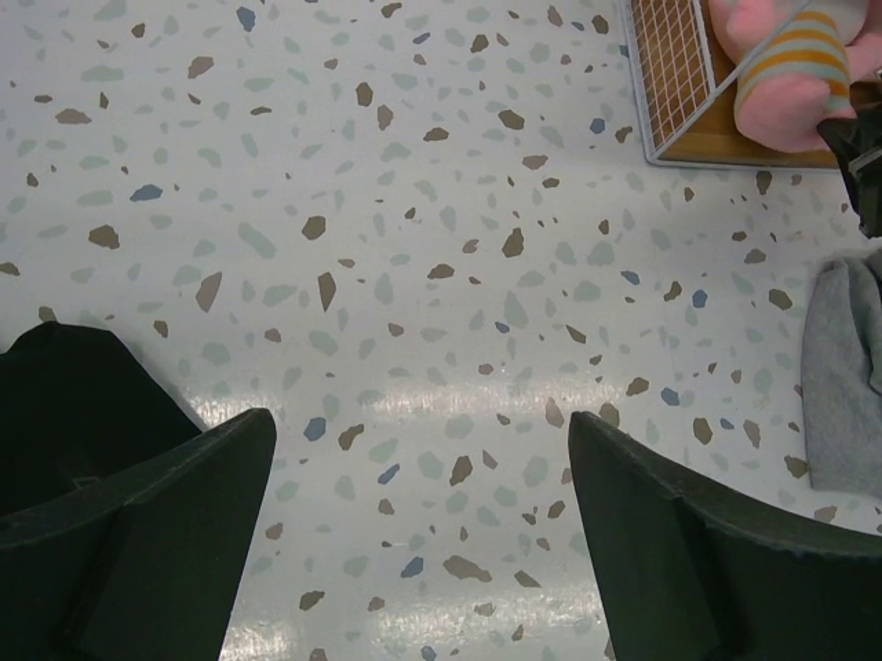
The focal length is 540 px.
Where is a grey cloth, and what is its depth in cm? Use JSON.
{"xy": [844, 322], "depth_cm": 40.3}
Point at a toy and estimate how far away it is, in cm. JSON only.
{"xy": [794, 86], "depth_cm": 35.4}
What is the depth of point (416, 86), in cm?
40.3
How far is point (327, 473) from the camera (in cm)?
32.9
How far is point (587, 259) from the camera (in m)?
0.40
